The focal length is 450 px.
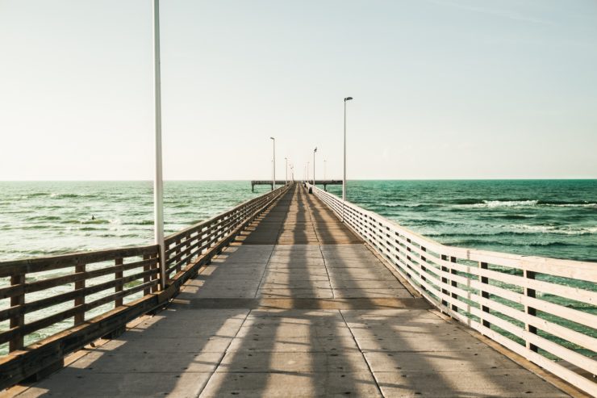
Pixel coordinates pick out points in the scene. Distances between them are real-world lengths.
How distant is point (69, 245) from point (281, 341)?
35.7m

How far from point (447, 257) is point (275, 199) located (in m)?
44.5

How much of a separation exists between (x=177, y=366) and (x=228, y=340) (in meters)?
1.16

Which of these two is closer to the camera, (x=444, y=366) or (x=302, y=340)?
(x=444, y=366)

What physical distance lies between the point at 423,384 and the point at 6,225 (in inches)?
2402

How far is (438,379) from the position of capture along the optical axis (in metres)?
4.84

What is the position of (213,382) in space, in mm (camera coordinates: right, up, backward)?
(-903, -1942, -4785)

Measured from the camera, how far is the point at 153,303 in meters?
8.26

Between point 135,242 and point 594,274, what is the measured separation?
3701cm

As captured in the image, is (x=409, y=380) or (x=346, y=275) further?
(x=346, y=275)

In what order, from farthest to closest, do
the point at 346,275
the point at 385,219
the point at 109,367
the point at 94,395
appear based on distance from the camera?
the point at 385,219, the point at 346,275, the point at 109,367, the point at 94,395

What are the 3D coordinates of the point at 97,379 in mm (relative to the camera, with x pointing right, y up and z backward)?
(-2189, -1965, -4906)

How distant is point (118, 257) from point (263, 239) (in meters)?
12.2

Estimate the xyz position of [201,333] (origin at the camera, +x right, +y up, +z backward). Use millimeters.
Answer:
(-1478, -2036, -6859)

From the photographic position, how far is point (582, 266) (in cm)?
446

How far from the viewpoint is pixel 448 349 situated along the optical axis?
588cm

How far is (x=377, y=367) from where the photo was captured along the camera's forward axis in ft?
17.1

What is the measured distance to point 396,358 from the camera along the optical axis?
557 centimetres

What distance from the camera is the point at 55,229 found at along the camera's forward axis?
49250 mm

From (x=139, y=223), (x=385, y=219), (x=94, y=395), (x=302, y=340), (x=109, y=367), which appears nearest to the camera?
(x=94, y=395)

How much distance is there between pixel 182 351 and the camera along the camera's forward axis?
5.90 metres

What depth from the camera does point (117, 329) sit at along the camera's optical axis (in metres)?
6.68
